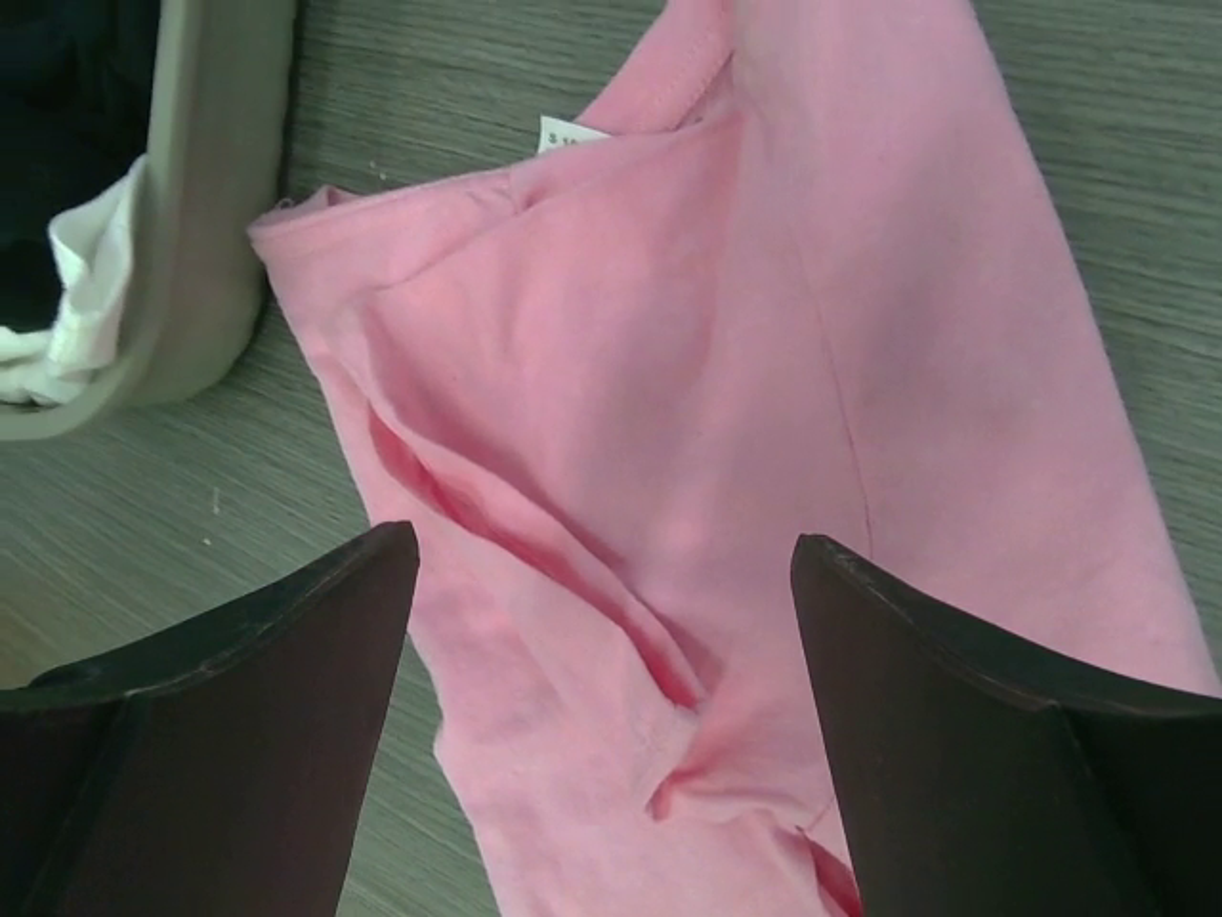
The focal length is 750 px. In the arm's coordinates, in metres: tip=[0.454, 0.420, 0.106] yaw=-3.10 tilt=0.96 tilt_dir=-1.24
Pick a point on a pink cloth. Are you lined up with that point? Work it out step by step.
Pink cloth: pixel (753, 319)
Going straight down, the gripper lands at: (703, 526)
Error right in the image: about 0.016 m
Error up in the image: about 0.057 m
Image right, in the arm's axes = (cos(yaw), sin(yaw)) = (cos(-3.10), sin(-3.10)) = (-0.999, -0.042)
Image up, in the arm's axes = (-sin(yaw), cos(yaw)) = (0.042, -0.999)
Move = error right * image right + error up * image up = 0.016 * (-0.999, -0.042) + 0.057 * (0.042, -0.999) = (-0.014, -0.058) m
Goal = tip + move = (0.454, 0.420) + (-0.014, -0.058) = (0.440, 0.362) m
Length of the move = sqrt((-0.014)^2 + (-0.058)^2) = 0.060 m
Lined up (within 0.02 m)? 0.060 >= 0.02, so no
